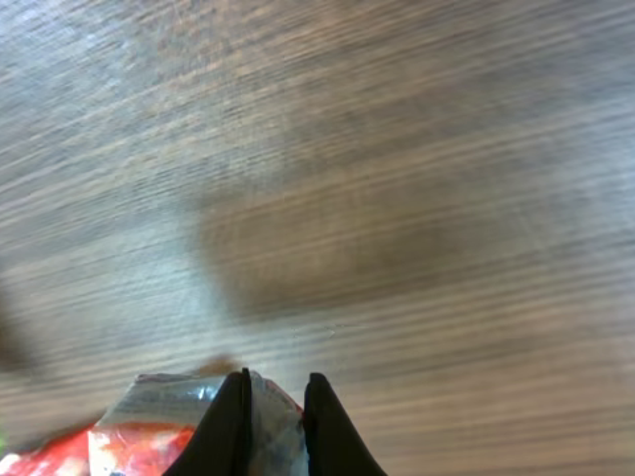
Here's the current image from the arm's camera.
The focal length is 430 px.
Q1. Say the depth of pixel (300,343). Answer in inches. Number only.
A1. 5.5

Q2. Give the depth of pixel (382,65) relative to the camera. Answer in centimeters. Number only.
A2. 8.8

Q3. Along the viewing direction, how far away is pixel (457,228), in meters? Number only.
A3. 0.111

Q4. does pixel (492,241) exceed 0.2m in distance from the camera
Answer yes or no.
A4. No.

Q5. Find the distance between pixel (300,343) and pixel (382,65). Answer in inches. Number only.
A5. 3.5

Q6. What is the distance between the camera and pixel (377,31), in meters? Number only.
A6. 0.085

